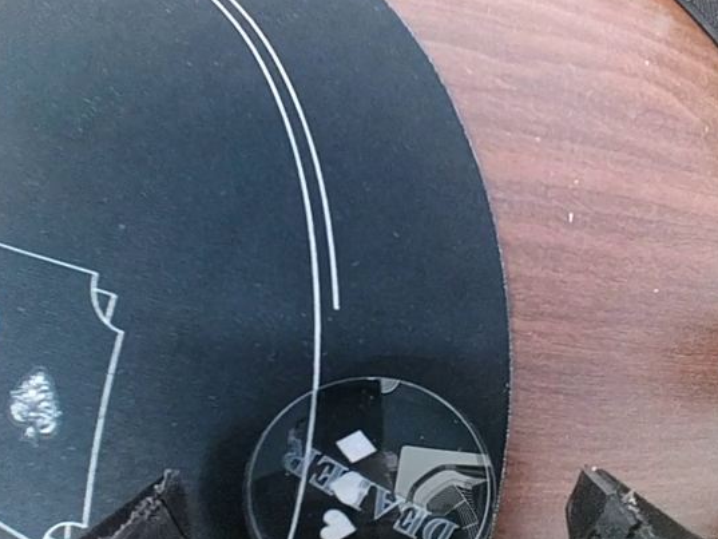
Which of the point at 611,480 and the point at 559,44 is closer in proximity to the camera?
the point at 611,480

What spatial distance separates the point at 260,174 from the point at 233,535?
9.9cm

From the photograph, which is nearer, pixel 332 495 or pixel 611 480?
pixel 611 480

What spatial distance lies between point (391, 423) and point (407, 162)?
0.073 metres

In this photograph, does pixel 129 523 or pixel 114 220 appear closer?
pixel 129 523

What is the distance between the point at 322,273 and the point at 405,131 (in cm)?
5.0

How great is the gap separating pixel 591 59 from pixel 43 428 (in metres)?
0.227

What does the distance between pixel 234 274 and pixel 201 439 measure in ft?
0.146

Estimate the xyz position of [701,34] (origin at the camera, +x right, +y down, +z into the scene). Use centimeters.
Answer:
(17.0, -11.8, 16.0)

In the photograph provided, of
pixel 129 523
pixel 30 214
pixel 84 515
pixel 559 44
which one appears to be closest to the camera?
pixel 129 523

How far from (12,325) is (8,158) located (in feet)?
0.201

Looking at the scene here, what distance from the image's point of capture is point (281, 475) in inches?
4.12

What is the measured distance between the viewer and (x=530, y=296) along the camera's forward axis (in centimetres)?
12.2

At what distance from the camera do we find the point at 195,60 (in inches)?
5.40

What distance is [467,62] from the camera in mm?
143

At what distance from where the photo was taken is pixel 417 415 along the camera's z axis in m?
0.110

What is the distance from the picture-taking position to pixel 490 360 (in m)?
0.115

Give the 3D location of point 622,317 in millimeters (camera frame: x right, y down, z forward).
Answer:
(80, 15, 121)

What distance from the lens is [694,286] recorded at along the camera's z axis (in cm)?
12.5

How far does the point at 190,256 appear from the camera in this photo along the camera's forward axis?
0.120 m

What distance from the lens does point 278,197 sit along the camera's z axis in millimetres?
125

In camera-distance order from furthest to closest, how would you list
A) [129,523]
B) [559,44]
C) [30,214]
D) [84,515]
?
[559,44], [30,214], [84,515], [129,523]

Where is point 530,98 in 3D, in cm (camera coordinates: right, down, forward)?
(5.8, -5.9, 14.0)
